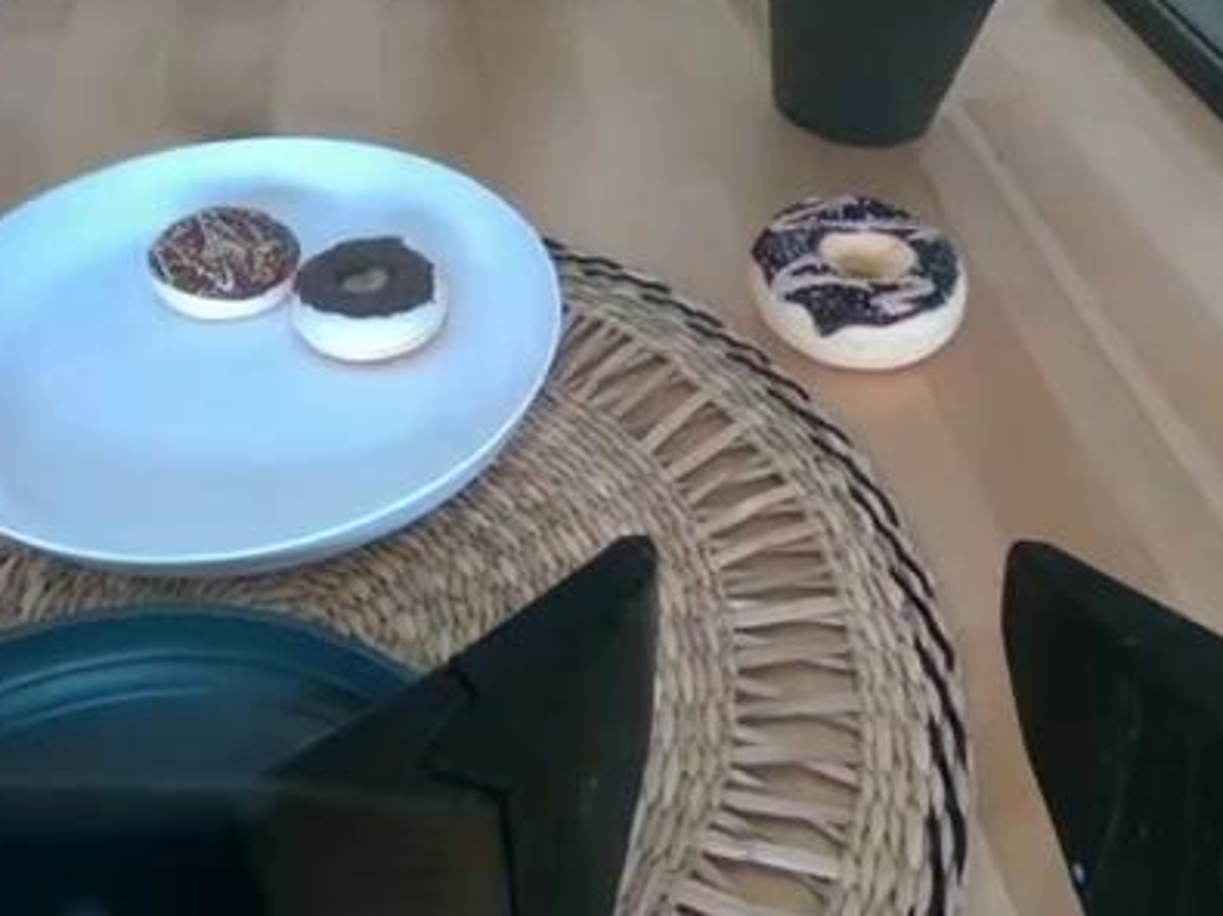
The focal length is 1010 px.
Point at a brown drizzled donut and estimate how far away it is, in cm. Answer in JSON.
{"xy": [363, 280], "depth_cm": 33.9}
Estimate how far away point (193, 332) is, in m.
0.341
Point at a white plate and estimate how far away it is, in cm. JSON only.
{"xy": [150, 437], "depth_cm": 31.1}
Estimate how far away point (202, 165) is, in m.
0.373
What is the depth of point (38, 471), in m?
0.293
